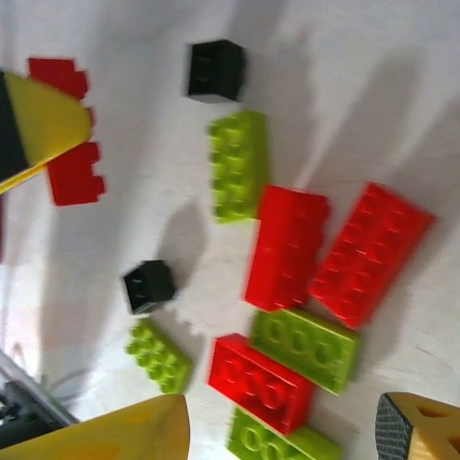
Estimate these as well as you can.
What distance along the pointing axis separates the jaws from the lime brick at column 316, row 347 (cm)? 11.1
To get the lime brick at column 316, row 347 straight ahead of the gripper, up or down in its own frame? down
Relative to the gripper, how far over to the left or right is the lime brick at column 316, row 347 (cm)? right 1.9
